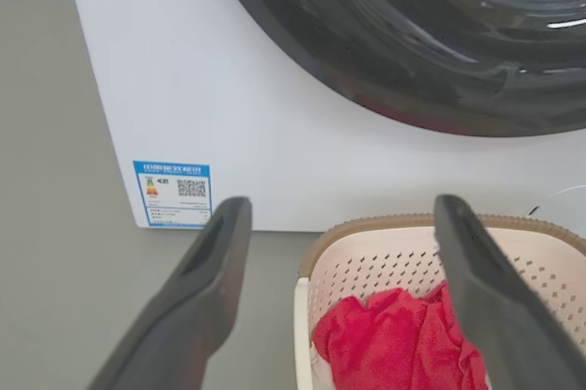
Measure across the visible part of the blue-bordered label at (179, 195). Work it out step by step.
Real size ≈ 6.8 cm
Edges: (141, 195), (211, 195)
Apparent size = 211 − 141 = 70 px
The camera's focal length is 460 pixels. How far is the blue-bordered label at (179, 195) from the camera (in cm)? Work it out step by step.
Distance from the camera = focal length × real size ÷ apparent size = 460 × 6.8 ÷ 70 = 44.7 cm
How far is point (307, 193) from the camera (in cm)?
46.0
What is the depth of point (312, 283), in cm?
39.0
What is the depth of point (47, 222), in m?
0.513
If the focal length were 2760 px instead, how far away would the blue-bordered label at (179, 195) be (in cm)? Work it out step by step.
Distance from the camera = focal length × real size ÷ apparent size = 2760 × 6.8 ÷ 70 = 268.1 cm
